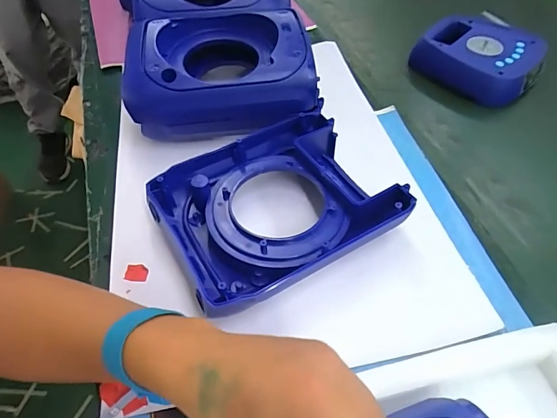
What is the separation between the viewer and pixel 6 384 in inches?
40.03

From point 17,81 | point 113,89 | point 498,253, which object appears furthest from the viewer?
point 17,81

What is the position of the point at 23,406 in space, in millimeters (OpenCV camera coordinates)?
(-657, 508, 1027)

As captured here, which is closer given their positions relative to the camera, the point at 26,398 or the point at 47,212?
the point at 26,398

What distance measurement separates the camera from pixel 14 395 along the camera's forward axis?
1.025m

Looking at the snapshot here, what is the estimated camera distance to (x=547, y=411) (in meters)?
0.300

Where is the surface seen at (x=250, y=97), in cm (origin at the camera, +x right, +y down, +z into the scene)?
(-3.2, -12.6, 45.1)

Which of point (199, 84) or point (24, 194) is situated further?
point (24, 194)

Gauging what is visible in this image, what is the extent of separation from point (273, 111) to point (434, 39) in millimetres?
357

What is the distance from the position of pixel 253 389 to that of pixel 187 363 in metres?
0.047

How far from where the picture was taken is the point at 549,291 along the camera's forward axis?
1.339 ft

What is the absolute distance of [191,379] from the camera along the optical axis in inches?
8.84

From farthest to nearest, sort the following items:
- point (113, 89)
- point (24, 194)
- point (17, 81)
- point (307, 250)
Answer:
point (24, 194)
point (17, 81)
point (113, 89)
point (307, 250)

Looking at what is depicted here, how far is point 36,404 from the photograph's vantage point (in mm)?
1038

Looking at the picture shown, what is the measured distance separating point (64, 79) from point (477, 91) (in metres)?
1.756

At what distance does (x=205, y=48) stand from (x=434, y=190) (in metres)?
0.353

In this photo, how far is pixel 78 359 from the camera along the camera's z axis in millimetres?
290

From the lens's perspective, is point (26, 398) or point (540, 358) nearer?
point (540, 358)

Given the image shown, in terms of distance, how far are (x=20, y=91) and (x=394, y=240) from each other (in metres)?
1.421

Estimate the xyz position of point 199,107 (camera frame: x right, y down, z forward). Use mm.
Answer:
(-91, -117, 457)

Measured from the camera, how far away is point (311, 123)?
0.472 meters

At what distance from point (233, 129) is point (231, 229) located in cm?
15.4

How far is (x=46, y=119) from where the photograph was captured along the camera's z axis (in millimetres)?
1414
